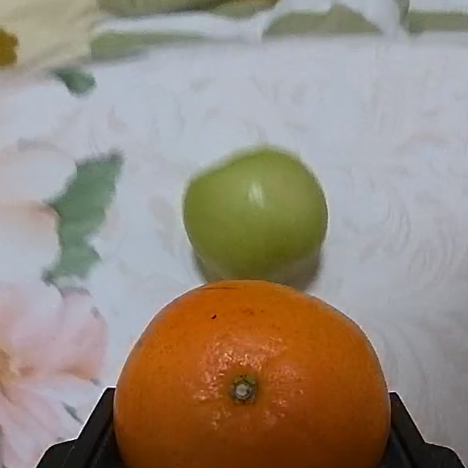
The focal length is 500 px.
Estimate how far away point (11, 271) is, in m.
0.198
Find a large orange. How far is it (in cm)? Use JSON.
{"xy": [249, 397], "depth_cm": 8.4}
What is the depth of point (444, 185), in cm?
22.7
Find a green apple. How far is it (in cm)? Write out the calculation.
Pixel: (258, 208)
Endpoints: (194, 248), (320, 187)
Apparent span = √((320 - 194)² + (248 - 187)²) = 140 px
Actual span ≈ 4.9 cm
Depth = focal length · actual span / apparent span = 500 · 4.9 / 140 = 17.5 cm
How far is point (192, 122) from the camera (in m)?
0.238
